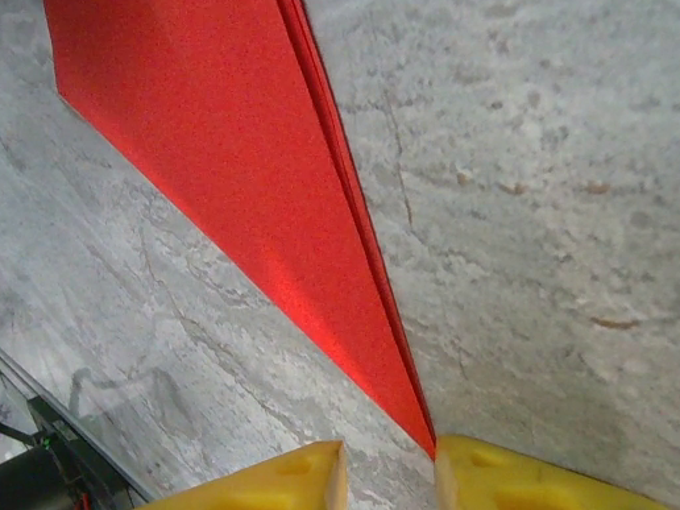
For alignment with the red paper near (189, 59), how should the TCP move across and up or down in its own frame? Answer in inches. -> left by 1.6; up by 2.6
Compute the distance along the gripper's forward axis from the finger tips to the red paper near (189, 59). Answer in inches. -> 1.7
